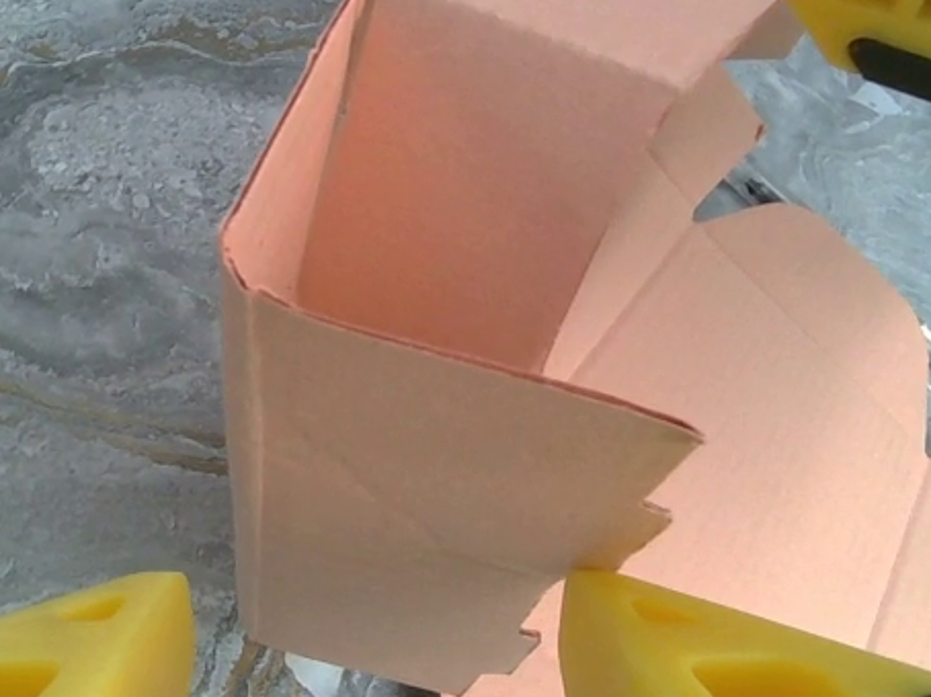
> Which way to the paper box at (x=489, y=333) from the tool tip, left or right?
right
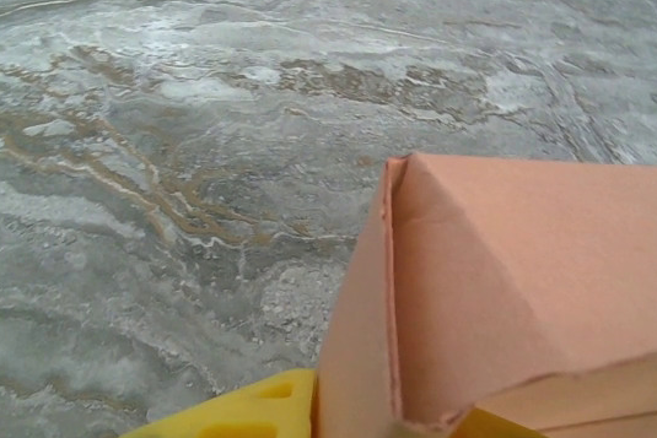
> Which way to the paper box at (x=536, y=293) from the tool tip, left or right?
right
